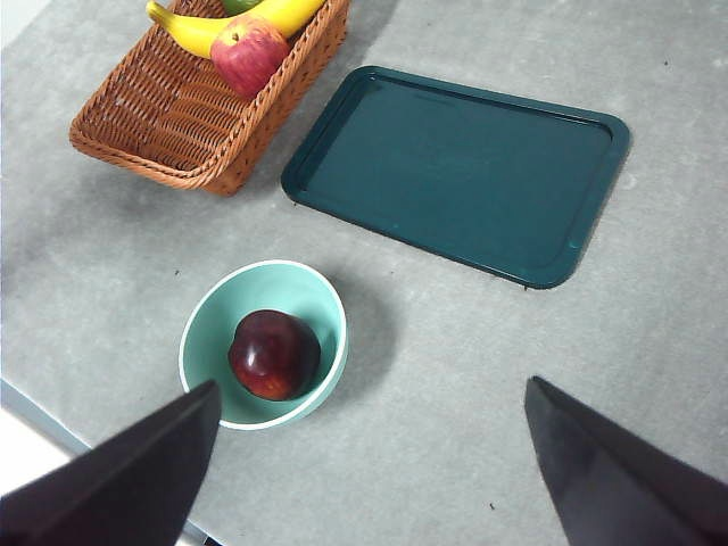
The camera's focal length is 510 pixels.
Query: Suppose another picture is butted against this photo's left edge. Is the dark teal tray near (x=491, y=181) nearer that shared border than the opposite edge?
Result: no
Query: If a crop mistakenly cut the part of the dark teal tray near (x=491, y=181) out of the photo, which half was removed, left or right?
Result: right
